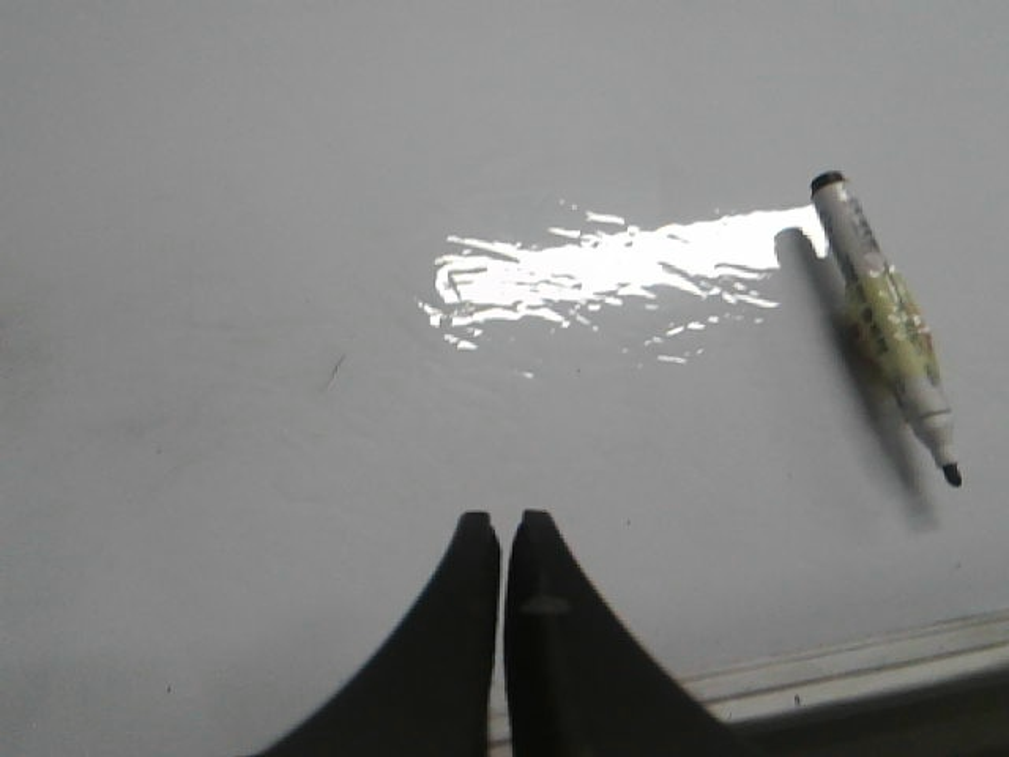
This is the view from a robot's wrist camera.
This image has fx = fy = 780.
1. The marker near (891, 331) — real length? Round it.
I'd put the marker near (891, 331) at 12 cm.
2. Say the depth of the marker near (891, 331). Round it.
It's about 28 cm away.
